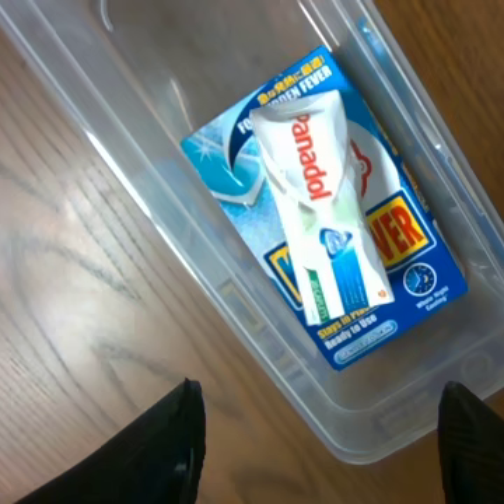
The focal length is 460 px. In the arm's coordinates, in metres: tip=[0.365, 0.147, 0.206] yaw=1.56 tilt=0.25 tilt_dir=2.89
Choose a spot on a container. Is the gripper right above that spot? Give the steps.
Container: pixel (136, 58)
Spot straight below the gripper: (304, 262)
Error right in the image ≈ -0.104 m
Error up in the image ≈ 0.117 m
Image right, in the arm's axes = (cos(yaw), sin(yaw)) = (cos(1.56), sin(1.56)) = (0.011, 1.000)
Image up, in the arm's axes = (-sin(yaw), cos(yaw)) = (-1.000, 0.011)
Move = error right · image right + error up · image up = -0.104 · (0.011, 1.000) + 0.117 · (-1.000, 0.011) = (-0.118, -0.103) m
Goal = tip + move = (0.365, 0.147) + (-0.118, -0.103) = (0.247, 0.044) m
Length of the move = √((-0.118)² + (-0.103)²) = 0.157 m
Lined up (within 0.02 m)? 0.157 ≥ 0.02, so no
